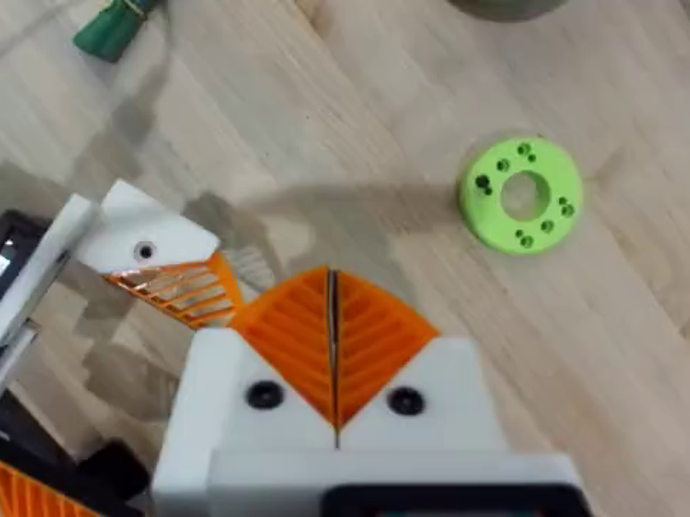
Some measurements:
- Based on this photo, what's the distance between the spot at pixel (306, 249) and the spot at pixel (194, 95) in inches?
- 5.6 inches
- Tell me the distance from the camera to the spot at pixel (194, 95). Give it in inches.
- 15.1 inches
- Calculate the distance from the spot at pixel (618, 473) to the spot at pixel (214, 39). Give it in inches.
- 18.7 inches
- From the camera, how far is the spot at pixel (618, 473) in inches?
- 17.8 inches
- Is the gap between the camera and the spot at pixel (269, 196) smaller than 40 inches?
- yes
- Distance of the spot at pixel (125, 368) from the lens in inches?
- 16.1 inches
